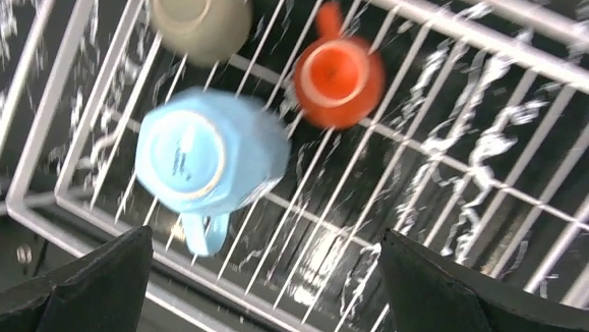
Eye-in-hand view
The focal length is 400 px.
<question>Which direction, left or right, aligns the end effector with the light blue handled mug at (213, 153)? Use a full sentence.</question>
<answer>Horizontally, the light blue handled mug at (213, 153) is offset from the gripper to the left.</answer>
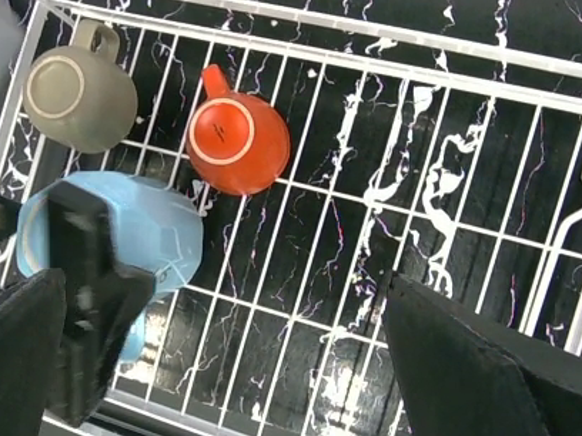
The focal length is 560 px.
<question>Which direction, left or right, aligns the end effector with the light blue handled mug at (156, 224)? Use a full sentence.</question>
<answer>Horizontally, the light blue handled mug at (156, 224) is offset from the gripper to the left.</answer>
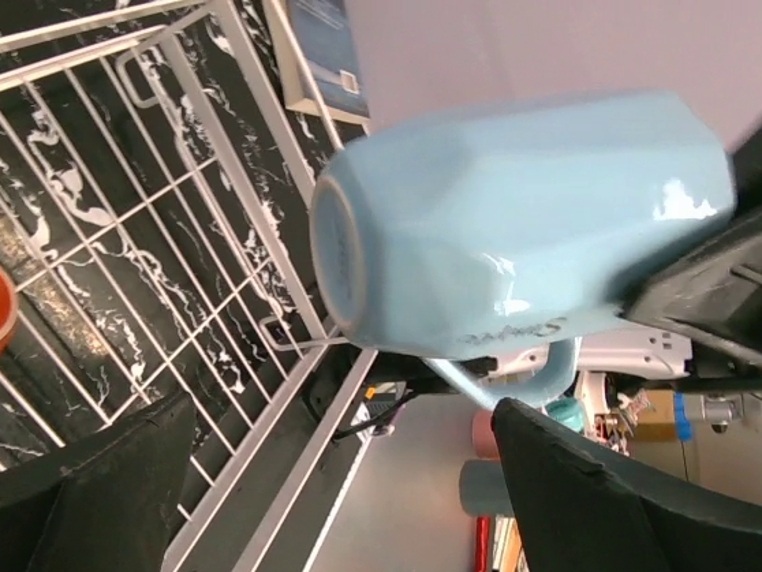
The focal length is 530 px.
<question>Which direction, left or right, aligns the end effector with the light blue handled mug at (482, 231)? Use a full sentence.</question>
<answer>Horizontally, the light blue handled mug at (482, 231) is offset from the gripper to the right.</answer>
